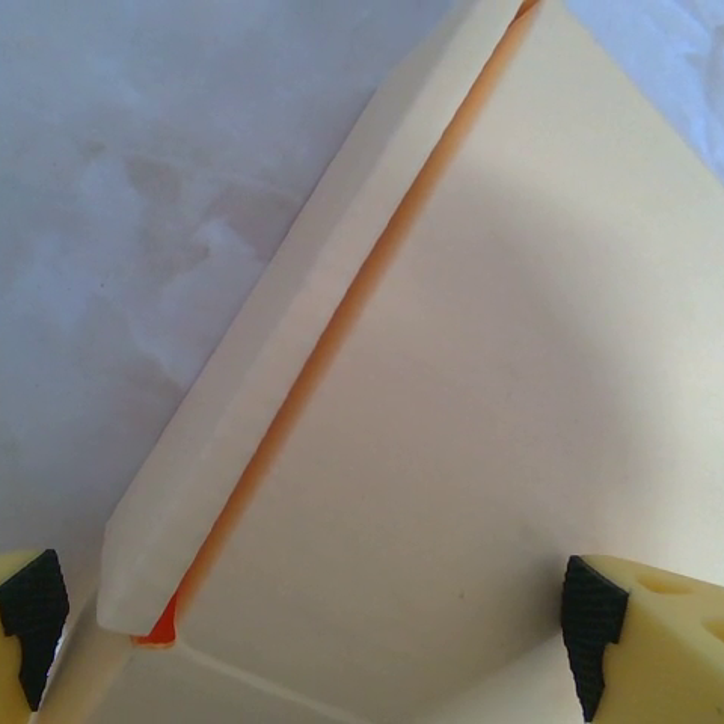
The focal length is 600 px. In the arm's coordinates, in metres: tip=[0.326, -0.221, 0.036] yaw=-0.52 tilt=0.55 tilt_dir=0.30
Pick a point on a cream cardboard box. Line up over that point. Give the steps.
Cream cardboard box: at (507, 358)
Where the gripper would land: (310, 583)
Offset right in the image ≈ 0.025 m
Offset up in the image ≈ 0.036 m
Image right, in the arm's axes = (cos(yaw), sin(yaw)) = (cos(-0.52), sin(-0.52)) = (0.868, -0.497)
Image up, in the arm's axes = (-sin(yaw), cos(yaw)) = (0.497, 0.868)
Move = offset right × image right + offset up × image up = 0.025 × (0.868, -0.497) + 0.036 × (0.497, 0.868) = (0.040, 0.019) m
Goal = tip + move = (0.326, -0.221) + (0.040, 0.019) = (0.366, -0.202) m
Distance to move = √(0.040² + 0.019²) = 0.044 m
Lined up before the move (within 0.02 m)? 0.044 ≥ 0.02, so no
